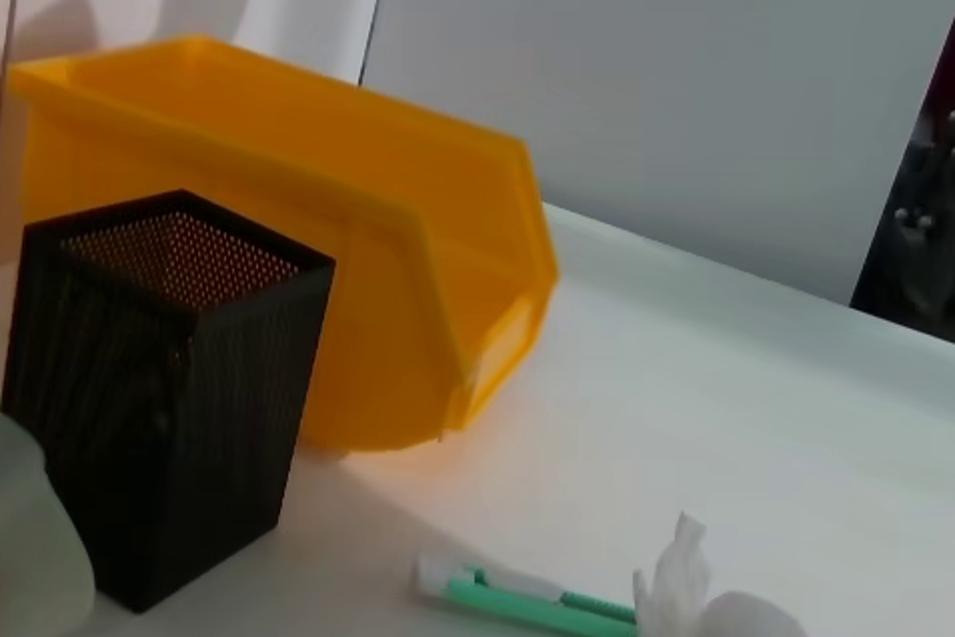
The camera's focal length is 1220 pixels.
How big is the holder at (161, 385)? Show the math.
Physical span ≈ 13.6 cm
Edges: (102, 594), (192, 195)
Apparent span = √((192 - 102)² + (594 - 195)²) = 409 px
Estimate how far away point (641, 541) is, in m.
0.503
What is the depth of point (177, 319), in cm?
36.0
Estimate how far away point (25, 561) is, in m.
0.336
